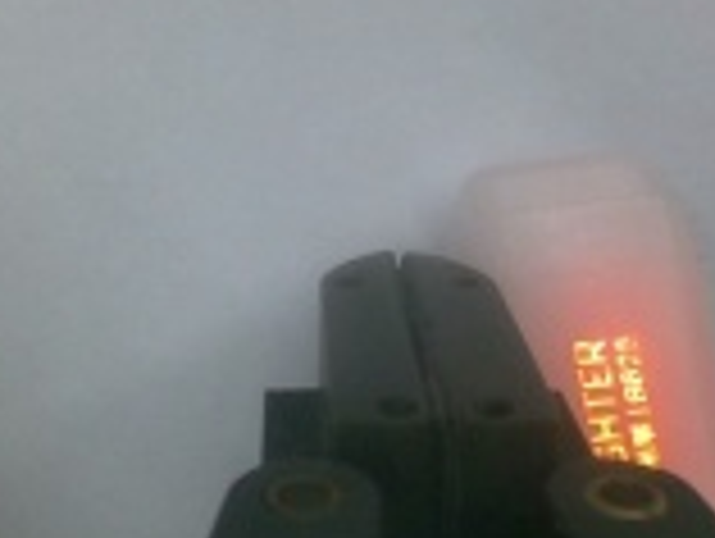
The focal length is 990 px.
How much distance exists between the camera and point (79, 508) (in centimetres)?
10.8

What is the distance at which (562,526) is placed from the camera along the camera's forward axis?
0.215ft

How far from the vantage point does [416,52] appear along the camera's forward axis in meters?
0.12

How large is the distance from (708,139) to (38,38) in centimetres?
8.3

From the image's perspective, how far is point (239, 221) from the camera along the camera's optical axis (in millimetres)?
117

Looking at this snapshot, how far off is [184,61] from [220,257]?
25mm

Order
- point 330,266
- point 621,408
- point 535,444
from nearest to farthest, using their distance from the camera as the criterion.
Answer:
point 535,444 → point 621,408 → point 330,266

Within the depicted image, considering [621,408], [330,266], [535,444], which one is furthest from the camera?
[330,266]

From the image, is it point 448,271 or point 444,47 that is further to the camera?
point 444,47

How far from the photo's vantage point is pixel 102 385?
4.39 inches

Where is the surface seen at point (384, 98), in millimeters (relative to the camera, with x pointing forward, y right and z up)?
(121, 3, 21)

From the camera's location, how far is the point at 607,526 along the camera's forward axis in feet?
0.21

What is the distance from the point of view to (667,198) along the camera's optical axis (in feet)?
0.39

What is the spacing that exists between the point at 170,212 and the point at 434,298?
0.04 meters

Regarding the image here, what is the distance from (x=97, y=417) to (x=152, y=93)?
4.0cm

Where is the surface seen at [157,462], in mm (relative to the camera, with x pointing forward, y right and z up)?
(110, -23, -22)

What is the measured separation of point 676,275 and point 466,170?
2.7 centimetres

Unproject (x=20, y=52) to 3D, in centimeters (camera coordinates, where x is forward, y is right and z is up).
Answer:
(12.1, -4.2, 2.7)

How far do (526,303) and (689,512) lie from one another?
1.38 inches

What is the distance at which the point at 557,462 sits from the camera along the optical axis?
0.07m

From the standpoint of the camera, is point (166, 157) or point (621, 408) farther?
point (166, 157)

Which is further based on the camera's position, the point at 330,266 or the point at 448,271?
the point at 330,266

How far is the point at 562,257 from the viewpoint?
11.5 centimetres
